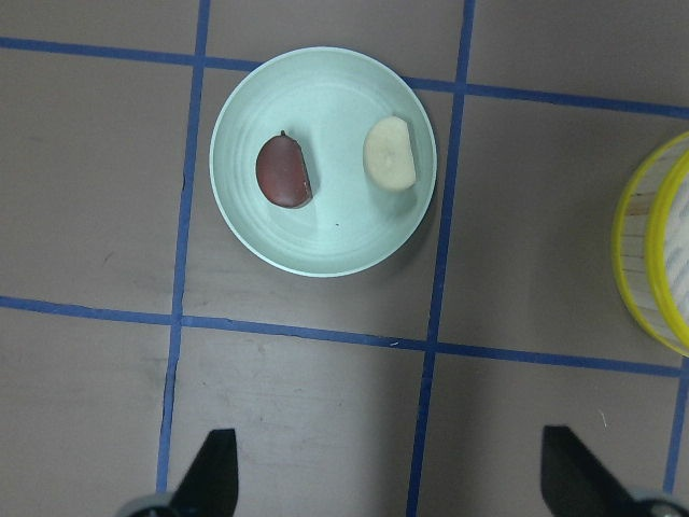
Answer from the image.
Tell me the distance between the camera and point <498, 419>.
1) 0.227 metres
2) 0.985 metres
3) 0.109 metres
4) 0.473 metres
4) 0.473 metres
What depth does the camera see point <73, 231> at?
1) 0.468 metres
2) 0.272 metres
1) 0.468 metres
which is nearer, point <545, 443> or point <249, 37>
1) point <545, 443>
2) point <249, 37>
1) point <545, 443>
Would you say point <375, 381> sits under 1 metre away from the camera?
1) Yes
2) No
1) Yes
